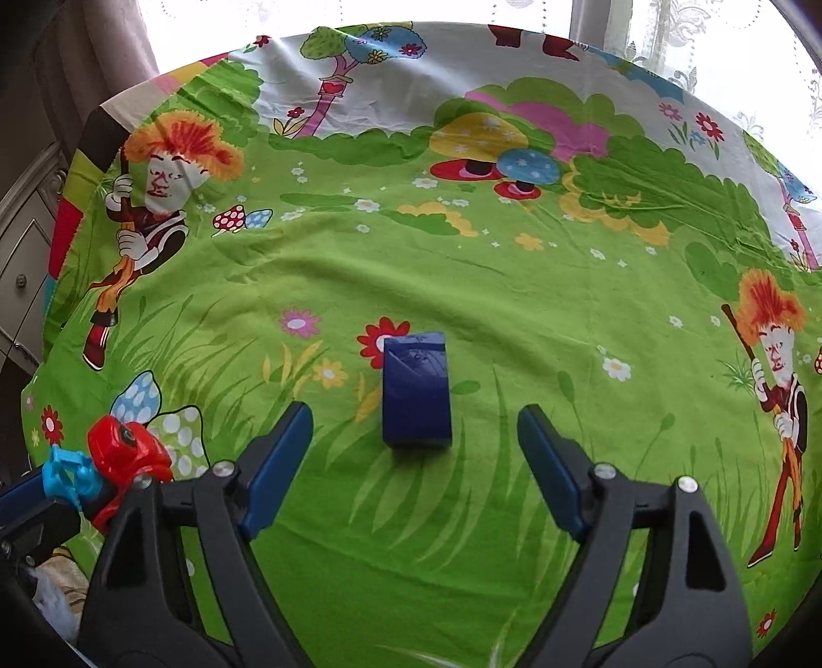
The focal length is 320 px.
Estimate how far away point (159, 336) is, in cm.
17.0
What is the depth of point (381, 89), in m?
0.270
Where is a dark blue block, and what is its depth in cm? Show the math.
Pixel: (415, 369)
Opposite edges: (383, 390), (448, 390)
Apparent size = 448 - 383 = 65 px
Actual size ≈ 2.7 cm
Distance = focal length · actual size / apparent size = 320 · 2.7 / 65 = 13.3 cm
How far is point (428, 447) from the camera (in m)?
0.130
